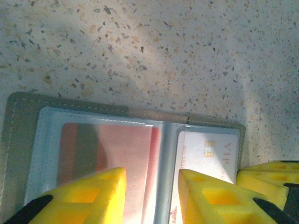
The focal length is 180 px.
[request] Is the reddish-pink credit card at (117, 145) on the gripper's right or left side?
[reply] My answer: left.
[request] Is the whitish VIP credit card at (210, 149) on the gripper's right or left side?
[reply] My answer: right.
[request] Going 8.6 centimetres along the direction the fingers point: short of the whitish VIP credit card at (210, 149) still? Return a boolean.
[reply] False
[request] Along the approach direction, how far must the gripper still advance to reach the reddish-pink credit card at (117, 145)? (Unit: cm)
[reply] Roughly 1.6 centimetres.
